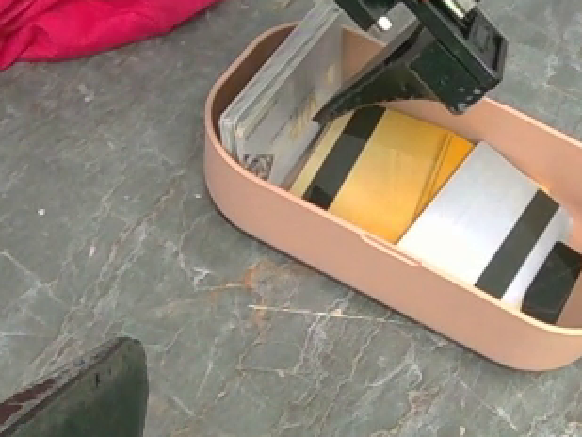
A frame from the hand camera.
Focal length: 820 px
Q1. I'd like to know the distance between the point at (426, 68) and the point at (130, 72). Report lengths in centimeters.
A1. ~20.4 centimeters.

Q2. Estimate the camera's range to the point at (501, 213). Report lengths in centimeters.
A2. ~35.4 centimeters.

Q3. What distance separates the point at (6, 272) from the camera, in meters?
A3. ~0.325 meters.

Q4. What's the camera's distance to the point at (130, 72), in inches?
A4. ~15.5 inches.

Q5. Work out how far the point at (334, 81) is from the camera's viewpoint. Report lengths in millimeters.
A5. ~376 millimeters.

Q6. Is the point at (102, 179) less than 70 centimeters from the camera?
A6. Yes.

